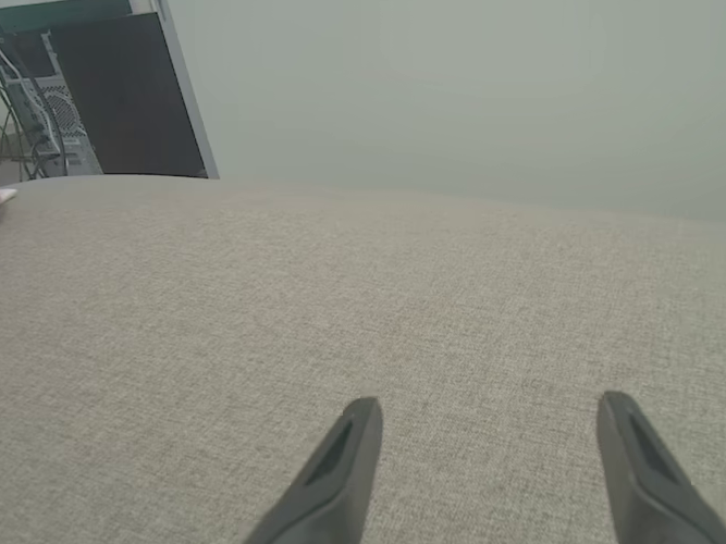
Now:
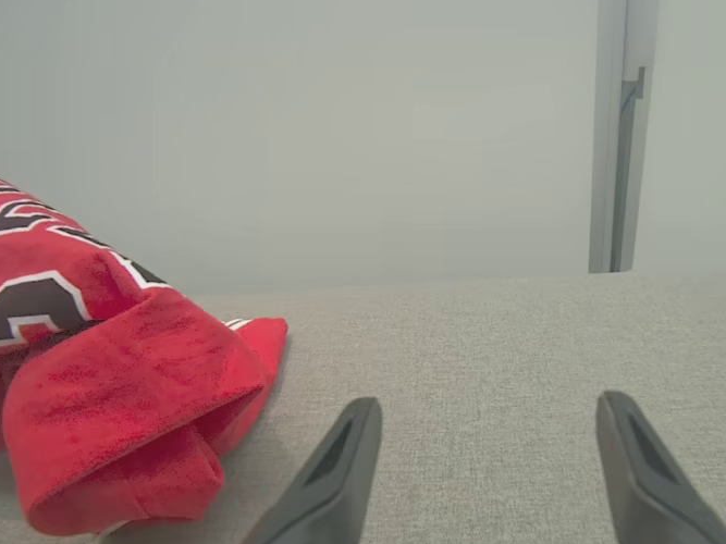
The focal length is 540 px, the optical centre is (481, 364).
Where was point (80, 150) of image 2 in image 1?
[354, 29]
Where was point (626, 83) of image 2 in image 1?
out of view
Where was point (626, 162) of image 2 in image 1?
out of view
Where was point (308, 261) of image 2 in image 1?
[556, 183]
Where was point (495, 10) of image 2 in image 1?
out of view
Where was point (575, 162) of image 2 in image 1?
out of view
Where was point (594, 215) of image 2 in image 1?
out of view
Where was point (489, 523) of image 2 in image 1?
out of view
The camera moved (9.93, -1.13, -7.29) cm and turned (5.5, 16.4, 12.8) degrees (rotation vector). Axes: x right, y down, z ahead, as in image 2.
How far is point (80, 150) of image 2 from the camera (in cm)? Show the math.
In image 1: (354, 29)
Lens distortion: too large to triangulate
Depth by eye ~ 69.4 cm
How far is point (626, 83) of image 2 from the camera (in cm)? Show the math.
In image 1: out of view, so can't triangulate
Depth by eye ~ 66.3 cm
